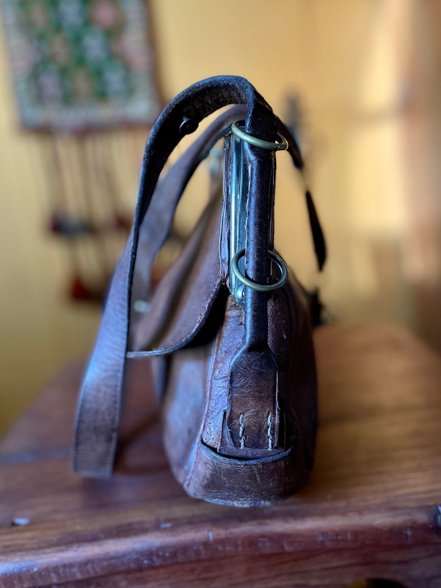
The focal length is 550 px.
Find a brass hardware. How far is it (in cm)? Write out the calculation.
Location: (259, 141)
Opposite edges: (231, 129), (286, 149)
Size in the image = sqrt((286 - 231)^2 + (149 - 129)^2) = 59 px
Actual size: about 4.0 cm
Depth = focal length * actual size / size in the image = 550 * 4.0 / 59 = 37.3 cm
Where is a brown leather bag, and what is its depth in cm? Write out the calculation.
Location: (211, 314)
Opposite edges: (208, 499), (215, 79)
Size in the image = sqrt((215 - 208)^2 + (499 - 79)^2) = 420 px
Actual size: about 32.9 cm
Depth = focal length * actual size / size in the image = 550 * 32.9 / 420 = 43.1 cm
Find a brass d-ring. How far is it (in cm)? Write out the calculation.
Location: (254, 283)
Opposite edges: (231, 267), (286, 277)
Size in the image = sqrt((286 - 231)^2 + (277 - 267)^2) = 56 px
Actual size: about 3.9 cm
Depth = focal length * actual size / size in the image = 550 * 3.9 / 56 = 38.3 cm
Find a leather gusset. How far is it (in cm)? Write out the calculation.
Location: (212, 406)
Opposite edges: (212, 499), (291, 274)
Size in the image = sqrt((291 - 212)^2 + (499 - 274)^2) = 238 px
Actual size: about 18.6 cm
Depth = focal length * actual size / size in the image = 550 * 18.6 / 238 = 43.0 cm
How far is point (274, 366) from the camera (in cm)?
40.2
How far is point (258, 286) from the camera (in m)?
0.375
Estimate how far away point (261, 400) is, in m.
0.403
